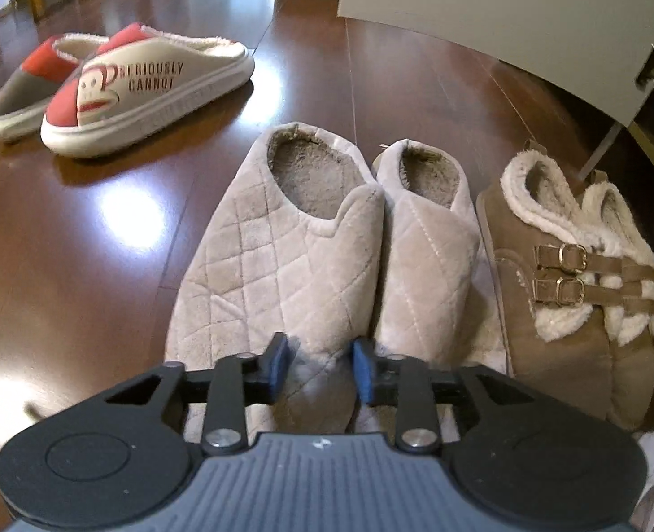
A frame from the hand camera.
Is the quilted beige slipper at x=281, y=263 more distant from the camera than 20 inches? No.
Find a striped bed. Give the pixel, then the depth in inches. Not in view.
